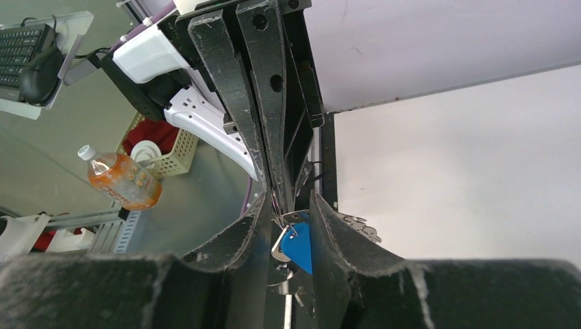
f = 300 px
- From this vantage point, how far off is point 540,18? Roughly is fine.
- 591 millimeters
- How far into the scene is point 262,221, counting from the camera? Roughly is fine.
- 103 millimeters
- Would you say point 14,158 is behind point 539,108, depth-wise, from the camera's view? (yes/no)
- yes
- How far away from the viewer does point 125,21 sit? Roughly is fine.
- 635 millimeters
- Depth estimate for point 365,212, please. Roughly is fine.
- 556 millimeters
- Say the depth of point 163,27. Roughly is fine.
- 304 millimeters
